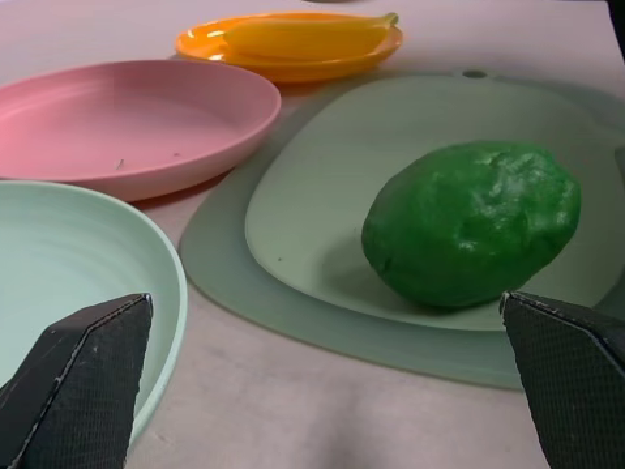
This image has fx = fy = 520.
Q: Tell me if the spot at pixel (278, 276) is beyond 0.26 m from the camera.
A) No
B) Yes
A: A
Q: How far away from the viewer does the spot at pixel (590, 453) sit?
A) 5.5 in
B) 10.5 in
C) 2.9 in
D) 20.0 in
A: C
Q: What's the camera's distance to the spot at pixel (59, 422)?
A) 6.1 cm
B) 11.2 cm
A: A
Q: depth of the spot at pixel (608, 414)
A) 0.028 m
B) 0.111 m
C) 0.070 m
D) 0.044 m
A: C
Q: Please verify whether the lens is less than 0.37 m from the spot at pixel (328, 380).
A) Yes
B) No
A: A
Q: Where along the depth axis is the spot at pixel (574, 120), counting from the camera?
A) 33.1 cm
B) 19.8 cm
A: A
